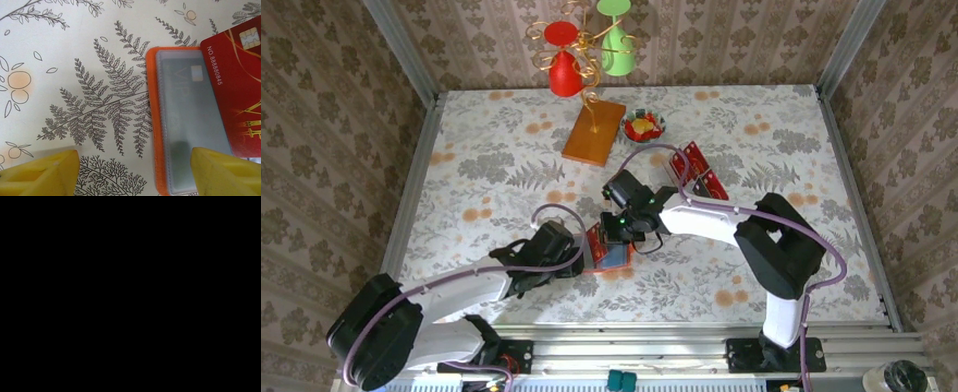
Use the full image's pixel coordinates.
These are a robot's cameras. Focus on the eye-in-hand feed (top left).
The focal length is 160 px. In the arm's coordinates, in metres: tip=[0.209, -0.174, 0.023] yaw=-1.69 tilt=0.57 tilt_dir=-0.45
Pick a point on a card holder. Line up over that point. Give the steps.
Card holder: pixel (187, 123)
Where the gripper would land: (131, 151)
Error right in the picture ≈ 0.037 m
Error up in the picture ≈ 0.019 m
Picture right, in the arm's axes = (cos(yaw), sin(yaw)) = (cos(-1.69), sin(-1.69)) = (-0.119, -0.993)
Picture up, in the arm's axes = (-sin(yaw), cos(yaw)) = (0.993, -0.119)
Move = error right * picture right + error up * picture up = 0.037 * (-0.119, -0.993) + 0.019 * (0.993, -0.119) = (0.014, -0.039) m
New position = tip + move = (0.209, -0.174) + (0.014, -0.039) = (0.223, -0.213) m
Length of the move = sqrt(0.014^2 + (-0.039)^2) = 0.041 m
Already lined up (within 0.02 m)? 0.041 >= 0.02, so no
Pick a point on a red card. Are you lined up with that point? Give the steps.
Red card: pixel (240, 86)
Where the gripper would land: (131, 151)
Error right in the picture ≈ 0.065 m
Error up in the picture ≈ 0.041 m
Picture right, in the arm's axes = (cos(yaw), sin(yaw)) = (cos(-1.69), sin(-1.69)) = (-0.119, -0.993)
Picture up, in the arm's axes = (-sin(yaw), cos(yaw)) = (0.993, -0.119)
Move = error right * picture right + error up * picture up = 0.065 * (-0.119, -0.993) + 0.041 * (0.993, -0.119) = (0.033, -0.069) m
New position = tip + move = (0.209, -0.174) + (0.033, -0.069) = (0.242, -0.243) m
Length of the move = sqrt(0.033^2 + (-0.069)^2) = 0.076 m
Lined up (within 0.02 m)? 0.076 >= 0.02, so no
